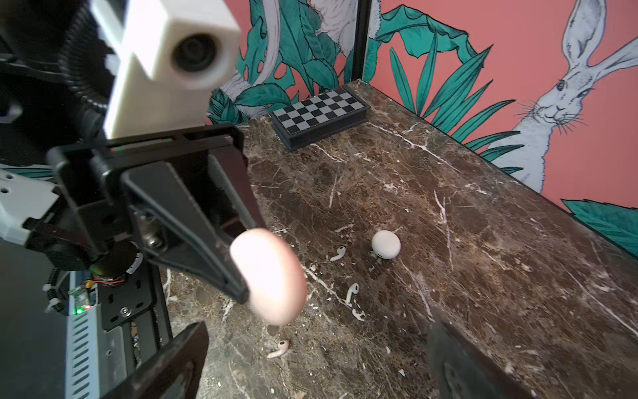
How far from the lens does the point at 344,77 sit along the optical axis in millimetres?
799

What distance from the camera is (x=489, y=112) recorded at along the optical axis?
1.700 ft

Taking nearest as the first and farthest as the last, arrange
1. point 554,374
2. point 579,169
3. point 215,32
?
point 215,32, point 554,374, point 579,169

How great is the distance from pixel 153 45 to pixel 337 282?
35.2 centimetres

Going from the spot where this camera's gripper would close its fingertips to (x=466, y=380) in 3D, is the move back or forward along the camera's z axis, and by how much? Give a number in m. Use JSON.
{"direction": "back", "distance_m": 0.024}

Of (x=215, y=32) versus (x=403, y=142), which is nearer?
(x=215, y=32)

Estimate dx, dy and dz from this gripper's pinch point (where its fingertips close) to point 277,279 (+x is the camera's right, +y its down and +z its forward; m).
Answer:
(-0.017, -0.019, 0.010)

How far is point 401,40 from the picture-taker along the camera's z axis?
0.625m

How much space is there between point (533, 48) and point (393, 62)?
1.083 ft

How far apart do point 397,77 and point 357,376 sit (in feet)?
2.367

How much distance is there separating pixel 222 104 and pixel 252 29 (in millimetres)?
191

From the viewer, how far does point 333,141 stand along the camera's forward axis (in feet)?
1.913

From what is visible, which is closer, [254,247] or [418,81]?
[254,247]

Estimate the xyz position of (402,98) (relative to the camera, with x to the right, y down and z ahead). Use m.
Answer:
(0.269, -0.315, 0.695)

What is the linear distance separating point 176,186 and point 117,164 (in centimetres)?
2.7

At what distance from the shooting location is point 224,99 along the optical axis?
61.7cm

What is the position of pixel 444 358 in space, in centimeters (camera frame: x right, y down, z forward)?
(4.7, 5.2, 8.2)

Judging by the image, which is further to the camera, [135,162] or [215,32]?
[135,162]

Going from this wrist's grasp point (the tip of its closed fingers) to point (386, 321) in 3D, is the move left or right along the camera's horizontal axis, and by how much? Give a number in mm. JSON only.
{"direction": "right", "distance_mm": 107}

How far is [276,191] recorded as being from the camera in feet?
1.603

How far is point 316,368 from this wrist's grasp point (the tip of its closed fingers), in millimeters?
263

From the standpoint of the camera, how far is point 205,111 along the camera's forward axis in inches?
5.54

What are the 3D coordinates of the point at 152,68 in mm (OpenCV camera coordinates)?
(-61, -48, 83)

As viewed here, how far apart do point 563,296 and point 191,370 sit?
1.706 feet

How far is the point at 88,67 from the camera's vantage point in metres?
0.134

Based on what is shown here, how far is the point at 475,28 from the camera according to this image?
1.574 feet

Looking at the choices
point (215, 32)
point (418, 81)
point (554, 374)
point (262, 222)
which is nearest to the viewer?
point (215, 32)
